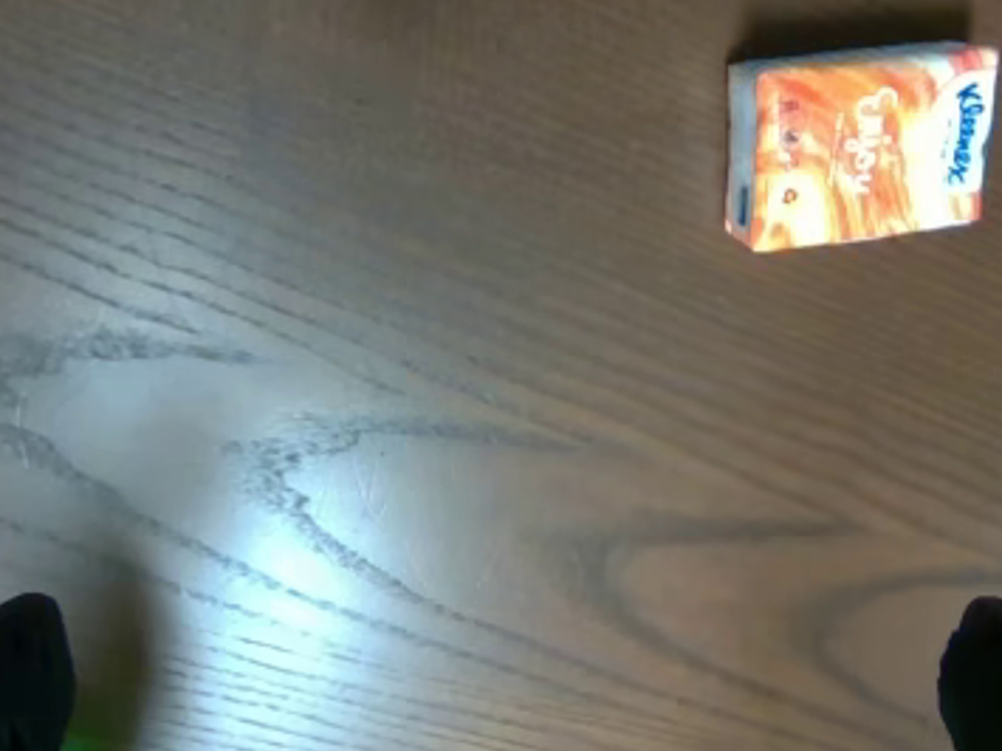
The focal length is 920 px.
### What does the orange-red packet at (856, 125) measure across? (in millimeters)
54 mm

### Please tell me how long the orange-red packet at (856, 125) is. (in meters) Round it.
0.08 m

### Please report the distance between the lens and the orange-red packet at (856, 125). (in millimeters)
257 mm

